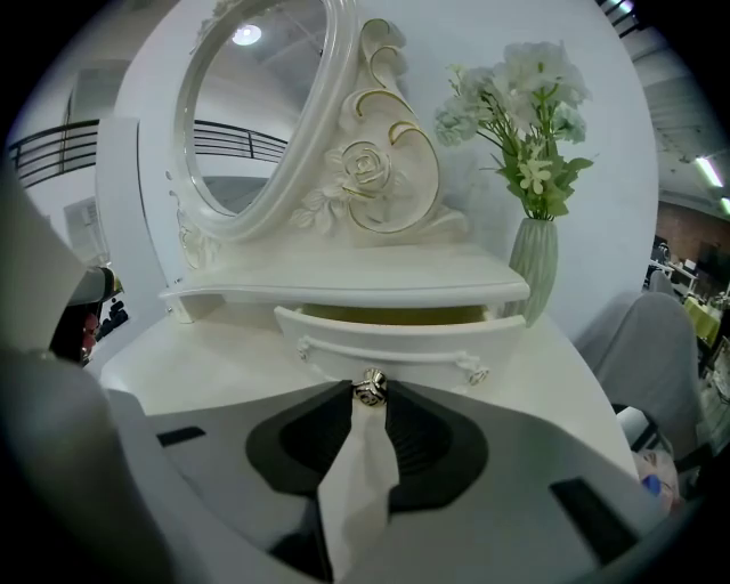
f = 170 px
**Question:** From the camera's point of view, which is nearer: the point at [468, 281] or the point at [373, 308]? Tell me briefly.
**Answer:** The point at [468, 281], by the look of it.

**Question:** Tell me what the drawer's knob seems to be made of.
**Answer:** It seems to be made of shiny metal.

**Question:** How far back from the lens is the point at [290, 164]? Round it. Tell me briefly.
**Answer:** The depth is 19 centimeters.

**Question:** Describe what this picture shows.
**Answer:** A wide-angle view shows a two-fingered gripper at the knob of a slightly open drawer on a white dressing table, with a carved oval mirror, a pale green vase of white flowers, and an office-like space in the background.

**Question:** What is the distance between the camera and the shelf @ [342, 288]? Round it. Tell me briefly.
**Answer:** It's about 11 centimeters away.

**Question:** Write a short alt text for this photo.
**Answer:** A gripper reaches toward the knob of a partly open drawer on a white vanity with an ornate mirror and a vase of flowers.

